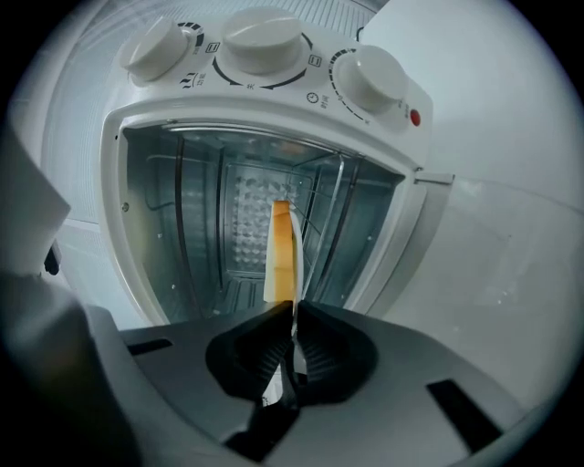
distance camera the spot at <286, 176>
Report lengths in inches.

11.9 inches

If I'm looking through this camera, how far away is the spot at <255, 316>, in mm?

71 millimeters

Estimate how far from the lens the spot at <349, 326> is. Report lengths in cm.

6.0 centimeters

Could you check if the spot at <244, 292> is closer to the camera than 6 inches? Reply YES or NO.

NO

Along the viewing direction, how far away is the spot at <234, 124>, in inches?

2.6 inches

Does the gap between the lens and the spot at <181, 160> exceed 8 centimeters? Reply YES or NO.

YES

